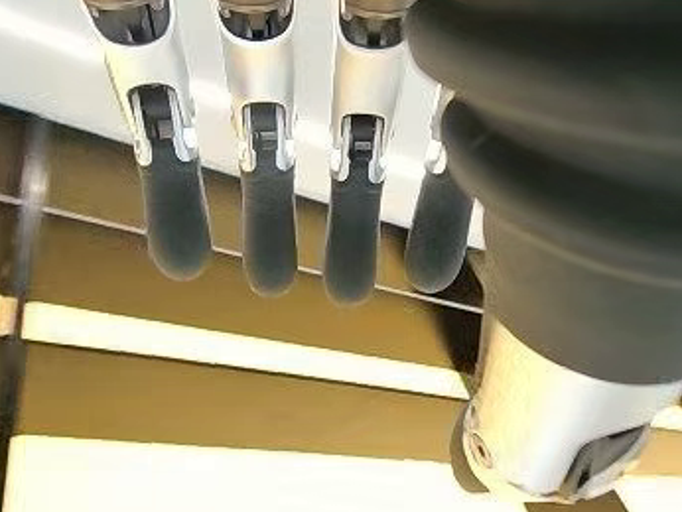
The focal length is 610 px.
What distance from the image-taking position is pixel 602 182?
0.242 feet

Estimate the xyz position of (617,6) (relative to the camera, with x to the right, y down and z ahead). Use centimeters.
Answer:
(2.5, -2.2, 5.9)

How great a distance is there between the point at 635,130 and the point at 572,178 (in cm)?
1.4

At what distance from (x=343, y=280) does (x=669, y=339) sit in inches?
4.18

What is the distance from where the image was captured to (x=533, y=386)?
0.116 meters

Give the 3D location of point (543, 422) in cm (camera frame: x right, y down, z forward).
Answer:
(3.8, 3.2, 12.0)

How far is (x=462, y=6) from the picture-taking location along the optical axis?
0.233ft

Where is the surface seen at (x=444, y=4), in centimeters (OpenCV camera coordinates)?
(1.2, -2.9, 7.4)

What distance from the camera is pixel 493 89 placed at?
2.74 inches

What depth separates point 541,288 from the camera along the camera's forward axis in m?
0.100

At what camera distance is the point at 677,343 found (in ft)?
0.322

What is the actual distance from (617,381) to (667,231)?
43 millimetres

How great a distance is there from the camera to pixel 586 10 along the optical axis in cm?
6.1

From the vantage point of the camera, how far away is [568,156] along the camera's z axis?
0.245 feet

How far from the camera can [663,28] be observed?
0.058m
